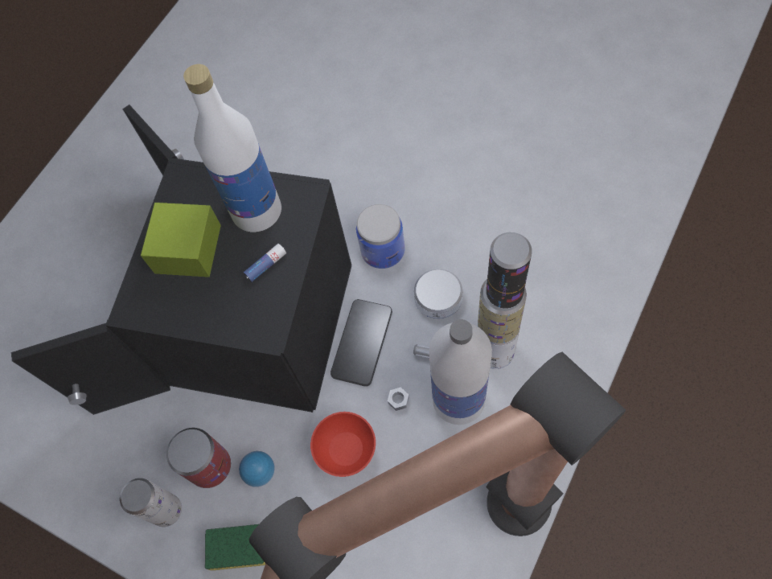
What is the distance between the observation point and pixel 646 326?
2110mm

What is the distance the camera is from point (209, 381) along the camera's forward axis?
4.130 ft

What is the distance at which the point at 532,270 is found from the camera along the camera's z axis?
1385 mm

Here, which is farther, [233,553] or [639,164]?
[639,164]

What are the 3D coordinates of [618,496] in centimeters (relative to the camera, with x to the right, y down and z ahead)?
(57.8, 51.6, 192.7)

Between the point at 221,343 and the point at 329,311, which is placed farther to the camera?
the point at 329,311

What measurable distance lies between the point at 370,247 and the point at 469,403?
1.090 feet

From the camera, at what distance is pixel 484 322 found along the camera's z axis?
1.154 m

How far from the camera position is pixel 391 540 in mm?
1207

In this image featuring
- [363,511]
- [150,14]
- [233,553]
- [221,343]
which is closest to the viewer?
[363,511]

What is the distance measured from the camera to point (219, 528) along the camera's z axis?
3.954 feet

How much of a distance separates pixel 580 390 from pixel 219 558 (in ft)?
2.331

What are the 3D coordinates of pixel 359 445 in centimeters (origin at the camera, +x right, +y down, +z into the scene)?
(-4.3, 25.7, 127.0)

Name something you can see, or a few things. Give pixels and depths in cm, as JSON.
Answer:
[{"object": "bottle", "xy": [459, 371], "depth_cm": 105.7}, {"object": "can", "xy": [438, 293], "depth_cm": 134.1}]

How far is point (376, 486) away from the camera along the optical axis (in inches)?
31.83

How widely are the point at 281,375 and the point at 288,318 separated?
0.347 ft

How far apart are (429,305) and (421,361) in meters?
0.098

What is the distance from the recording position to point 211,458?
3.860 ft
